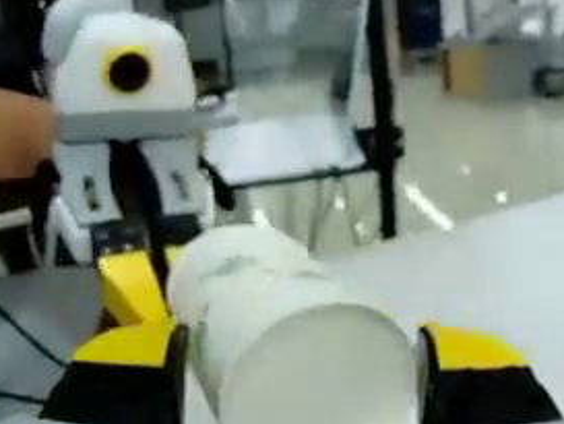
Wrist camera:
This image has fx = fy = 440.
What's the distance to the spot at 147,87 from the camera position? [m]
0.209 m.

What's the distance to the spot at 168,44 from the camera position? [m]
0.201 m.

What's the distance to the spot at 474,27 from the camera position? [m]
5.086 m.

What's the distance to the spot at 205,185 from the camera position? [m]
0.223 m.

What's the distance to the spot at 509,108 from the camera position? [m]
4.534 m.

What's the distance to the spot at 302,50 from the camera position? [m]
6.311 m.

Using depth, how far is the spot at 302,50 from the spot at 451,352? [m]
6.695 m.

